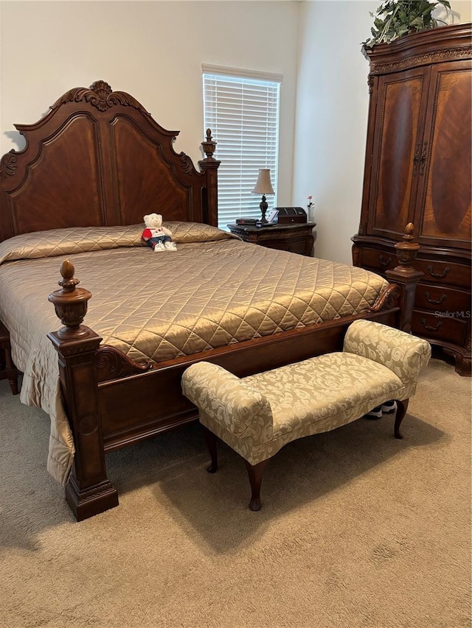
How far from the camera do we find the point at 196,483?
80.5 inches

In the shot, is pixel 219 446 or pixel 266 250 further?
pixel 266 250

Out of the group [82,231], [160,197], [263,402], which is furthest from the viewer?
[160,197]

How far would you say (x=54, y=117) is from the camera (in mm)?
3418

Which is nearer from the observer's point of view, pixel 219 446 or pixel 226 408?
pixel 226 408

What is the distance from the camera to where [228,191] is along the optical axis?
15.0ft

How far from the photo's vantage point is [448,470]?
2146 mm

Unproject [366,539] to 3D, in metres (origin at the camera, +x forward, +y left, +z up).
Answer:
(1.74, -0.48, -0.83)

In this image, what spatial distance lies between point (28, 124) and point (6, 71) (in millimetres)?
347

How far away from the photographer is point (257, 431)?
5.64 feet

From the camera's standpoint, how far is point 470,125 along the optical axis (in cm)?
302

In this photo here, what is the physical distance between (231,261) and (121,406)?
142 centimetres

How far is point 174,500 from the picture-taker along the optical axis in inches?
76.2

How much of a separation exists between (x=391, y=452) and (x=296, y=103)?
12.3 feet

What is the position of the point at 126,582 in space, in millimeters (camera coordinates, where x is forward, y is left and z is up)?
(1544, 356, -874)

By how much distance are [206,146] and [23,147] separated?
1.43m

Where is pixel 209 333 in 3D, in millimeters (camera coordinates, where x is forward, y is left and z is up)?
(2053, 116, -86)

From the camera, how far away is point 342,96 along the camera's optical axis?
4.26 m

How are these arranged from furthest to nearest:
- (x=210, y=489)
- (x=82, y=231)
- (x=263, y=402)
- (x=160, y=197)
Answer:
(x=160, y=197)
(x=82, y=231)
(x=210, y=489)
(x=263, y=402)

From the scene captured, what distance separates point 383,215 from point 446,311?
0.92m

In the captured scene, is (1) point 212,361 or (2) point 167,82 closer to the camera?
(1) point 212,361

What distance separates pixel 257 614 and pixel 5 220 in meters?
3.02

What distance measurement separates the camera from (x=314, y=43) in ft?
14.7
